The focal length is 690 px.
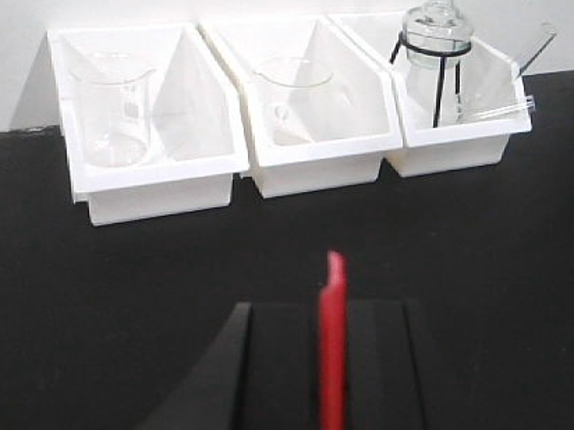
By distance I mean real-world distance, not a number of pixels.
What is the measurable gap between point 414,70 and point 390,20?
14.8cm

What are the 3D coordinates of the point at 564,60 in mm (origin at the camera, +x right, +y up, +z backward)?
(416, 232, -1006)

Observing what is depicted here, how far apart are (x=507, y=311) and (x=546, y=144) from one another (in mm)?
324

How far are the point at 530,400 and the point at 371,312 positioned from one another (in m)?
0.437

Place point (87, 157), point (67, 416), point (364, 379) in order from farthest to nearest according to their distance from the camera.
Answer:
point (87, 157)
point (67, 416)
point (364, 379)

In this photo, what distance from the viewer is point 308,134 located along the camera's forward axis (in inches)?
26.87

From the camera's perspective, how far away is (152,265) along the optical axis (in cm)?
59.6

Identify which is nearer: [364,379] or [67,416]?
[364,379]

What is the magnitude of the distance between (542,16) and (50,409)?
0.809 metres

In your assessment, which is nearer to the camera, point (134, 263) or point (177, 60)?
point (134, 263)

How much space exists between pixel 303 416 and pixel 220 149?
0.569 m

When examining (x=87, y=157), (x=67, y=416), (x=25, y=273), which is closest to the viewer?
(x=67, y=416)

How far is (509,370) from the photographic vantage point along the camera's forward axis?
20.42 inches

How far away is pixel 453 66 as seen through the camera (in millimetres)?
724

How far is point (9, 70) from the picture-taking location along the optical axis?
74.0 cm

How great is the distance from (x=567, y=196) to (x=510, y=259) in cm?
14.5

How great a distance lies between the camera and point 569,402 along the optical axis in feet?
1.629

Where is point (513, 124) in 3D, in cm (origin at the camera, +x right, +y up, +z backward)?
(24.2, 9.7, -72.3)

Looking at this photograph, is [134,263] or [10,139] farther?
[10,139]

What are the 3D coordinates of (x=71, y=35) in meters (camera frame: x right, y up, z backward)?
(-0.226, 0.189, -0.731)

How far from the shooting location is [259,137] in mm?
636

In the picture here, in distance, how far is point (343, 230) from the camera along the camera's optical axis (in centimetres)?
65.0

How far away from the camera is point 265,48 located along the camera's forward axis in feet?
2.665
